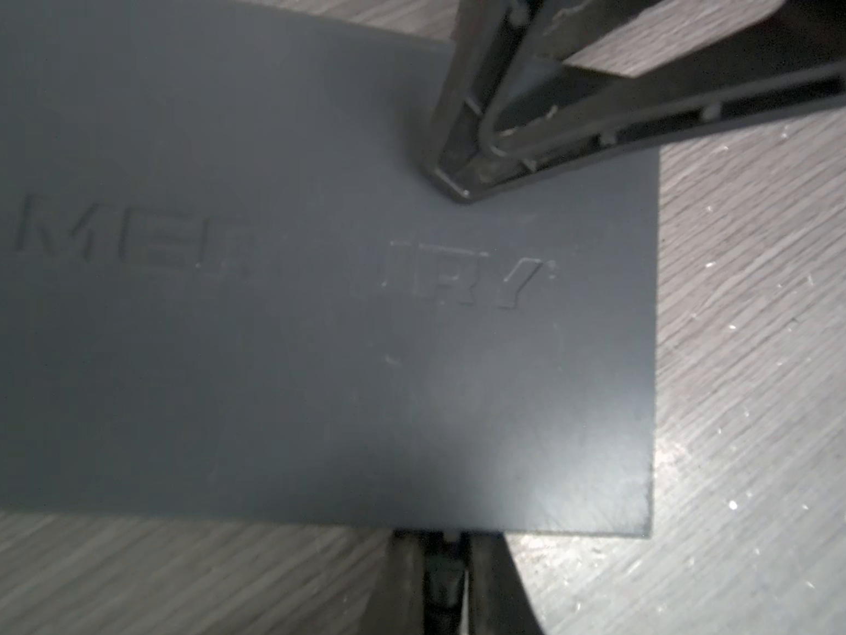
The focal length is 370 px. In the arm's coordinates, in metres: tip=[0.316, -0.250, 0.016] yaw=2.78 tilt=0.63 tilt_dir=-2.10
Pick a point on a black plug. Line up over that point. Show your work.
Black plug: at (441, 576)
Where the gripper would land: (438, 528)
Gap right in the picture ≈ -0.001 m
Gap up in the picture ≈ -0.005 m
Picture right, in the arm's axes = (cos(yaw), sin(yaw)) = (cos(2.78), sin(2.78)) = (-0.935, 0.354)
Picture up, in the arm's axes = (-sin(yaw), cos(yaw)) = (-0.354, -0.935)
Move = gap right · picture right + gap up · picture up = -0.001 · (-0.935, 0.354) + (-0.005) · (-0.354, -0.935) = (0.003, 0.004) m
New position = tip + move = (0.316, -0.250) + (0.003, 0.004) = (0.319, -0.246) m
Length of the move = √(0.003² + 0.004²) = 0.005 m
Lined up before the move (within 0.02 m)? 0.005 < 0.02, so yes
